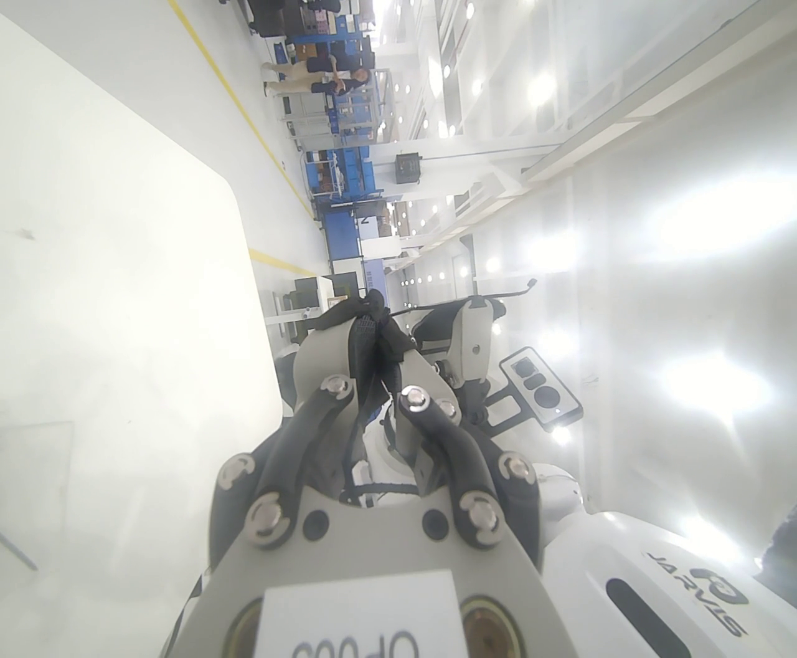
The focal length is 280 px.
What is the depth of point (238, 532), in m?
0.07
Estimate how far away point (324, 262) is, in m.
6.20
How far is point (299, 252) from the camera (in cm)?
421.5
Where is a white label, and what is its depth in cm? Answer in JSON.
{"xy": [408, 615], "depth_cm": 5.1}
